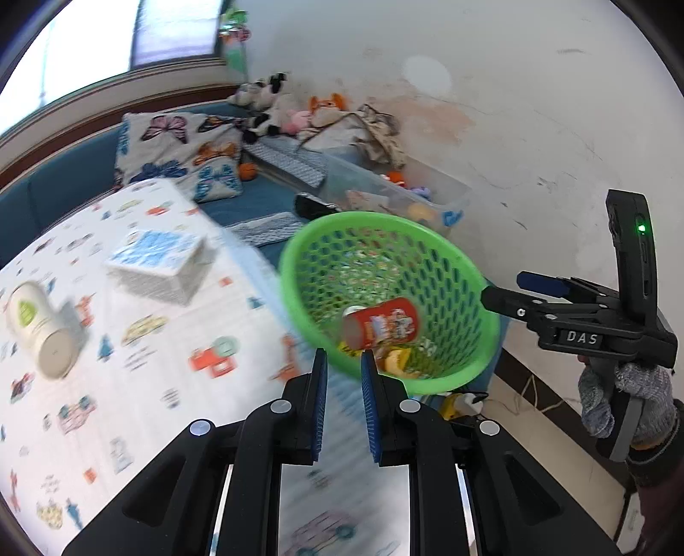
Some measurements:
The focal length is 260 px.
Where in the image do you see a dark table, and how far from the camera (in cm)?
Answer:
This photo doesn't show any dark table.
